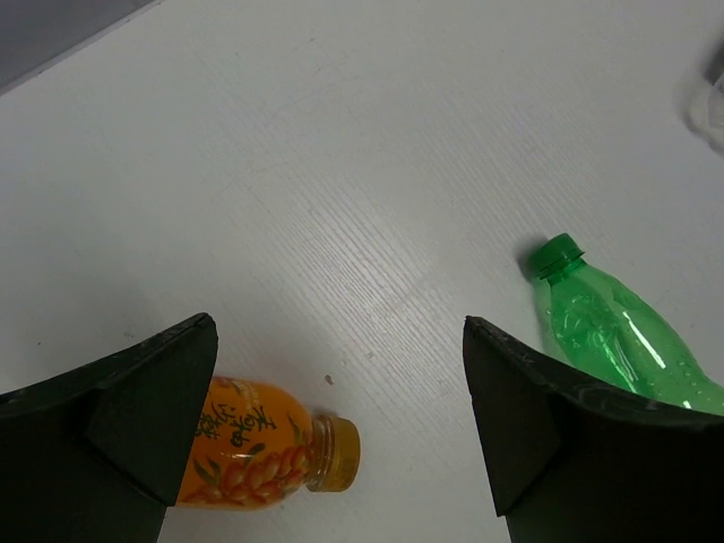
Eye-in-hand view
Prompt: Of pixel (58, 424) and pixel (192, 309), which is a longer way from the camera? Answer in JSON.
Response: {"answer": "pixel (192, 309)"}

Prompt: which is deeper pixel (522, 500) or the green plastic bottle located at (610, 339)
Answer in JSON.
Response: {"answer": "green plastic bottle located at (610, 339)"}

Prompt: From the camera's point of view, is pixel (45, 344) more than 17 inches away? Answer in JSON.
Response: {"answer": false}

